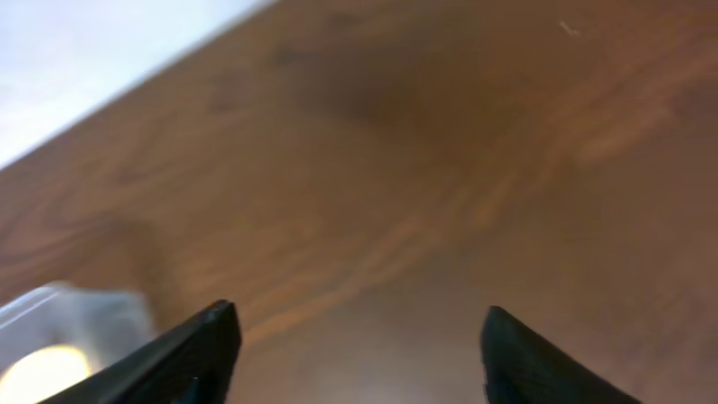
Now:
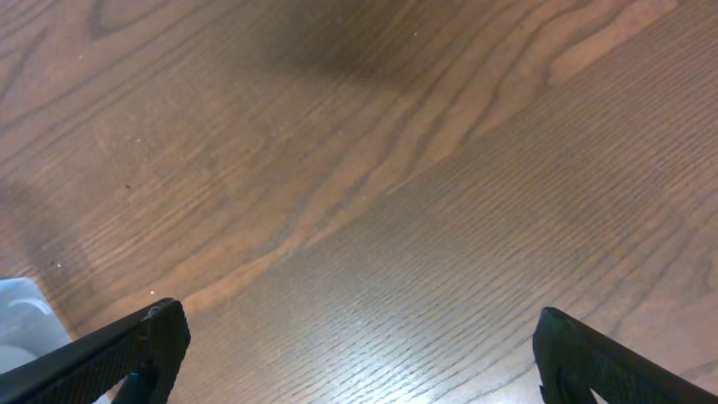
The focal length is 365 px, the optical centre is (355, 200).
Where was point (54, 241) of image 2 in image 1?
[160, 268]
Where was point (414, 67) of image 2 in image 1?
[458, 150]
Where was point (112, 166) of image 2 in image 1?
[214, 211]
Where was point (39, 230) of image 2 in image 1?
[150, 258]
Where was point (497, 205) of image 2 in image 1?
[524, 263]
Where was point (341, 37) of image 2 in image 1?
[401, 125]
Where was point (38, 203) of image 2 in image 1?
[153, 236]
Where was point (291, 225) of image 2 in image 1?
[352, 268]
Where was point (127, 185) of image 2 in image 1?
[223, 227]
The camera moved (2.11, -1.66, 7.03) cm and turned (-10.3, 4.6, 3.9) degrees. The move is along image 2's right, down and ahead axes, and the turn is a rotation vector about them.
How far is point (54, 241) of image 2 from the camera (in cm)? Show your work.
Same point in image 1: (160, 268)
Lens distortion: small
Corrected for the turn = (160, 268) rotated by (10.3, -4.6, -3.9) degrees = (128, 218)
Shift in x = 128 − 54 = 74 px
Pixels from centre = 128 − 355 = -227 px
Depth = (focal length × move right − pixels from centre × move ahead) ÷ shift = (365 × 2.11 − (-227) × 7.03) ÷ 74 = (770.15 − (-1595.81)) ÷ 74 = 2365.96 ÷ 74 = 32.0 cm
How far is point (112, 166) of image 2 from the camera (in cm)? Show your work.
Same point in image 1: (214, 211)
Lens distortion: small
Corrected for the turn = (214, 211) rotated by (10.3, -4.6, -3.9) degrees = (177, 155)
Shift in x = 177 − 112 = 65 px
Pixels from centre = 177 − 355 = -178 px
Depth = (focal length × move right − pixels from centre × move ahead) ÷ shift = (365 × 2.11 − (-178) × 7.03) ÷ 65 = (770.15 − (-1251.34)) ÷ 65 = 2021.49 ÷ 65 = 31.1 cm
